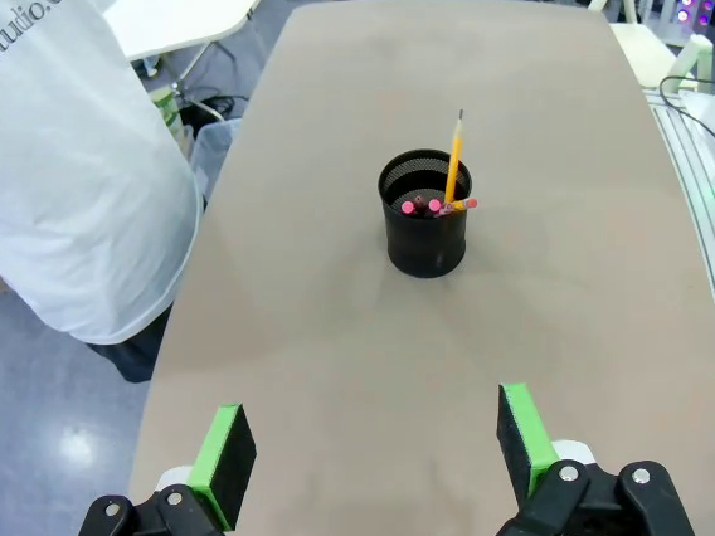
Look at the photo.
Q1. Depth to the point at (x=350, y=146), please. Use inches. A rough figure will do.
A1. Looks like 22 inches.

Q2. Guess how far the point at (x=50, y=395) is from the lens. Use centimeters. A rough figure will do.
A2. Maybe 152 centimeters.

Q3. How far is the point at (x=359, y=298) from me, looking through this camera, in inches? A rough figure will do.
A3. Roughly 18 inches.

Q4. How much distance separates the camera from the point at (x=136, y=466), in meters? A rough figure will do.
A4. 0.40 meters, roughly.

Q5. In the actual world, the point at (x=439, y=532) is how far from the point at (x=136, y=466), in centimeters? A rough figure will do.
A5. Roughly 30 centimeters.

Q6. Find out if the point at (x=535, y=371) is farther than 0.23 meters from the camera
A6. yes

